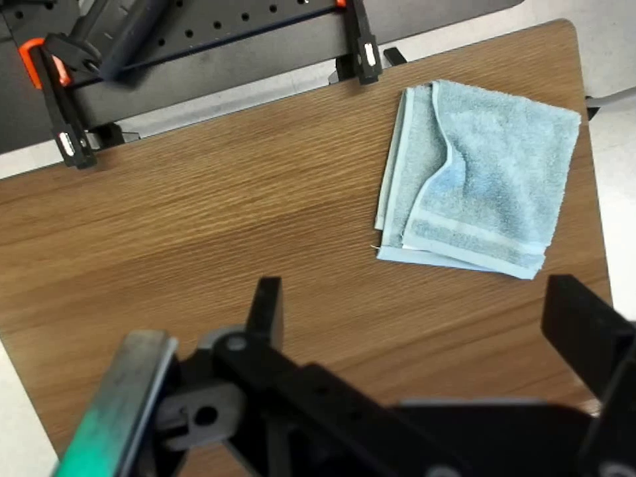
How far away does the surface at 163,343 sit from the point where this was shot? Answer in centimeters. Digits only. 11.2
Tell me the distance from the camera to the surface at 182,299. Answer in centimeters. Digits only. 49.0
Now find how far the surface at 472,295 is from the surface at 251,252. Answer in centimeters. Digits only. 23.9
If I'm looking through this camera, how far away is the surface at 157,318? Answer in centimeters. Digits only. 49.2
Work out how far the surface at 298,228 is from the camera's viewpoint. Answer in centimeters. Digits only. 48.5
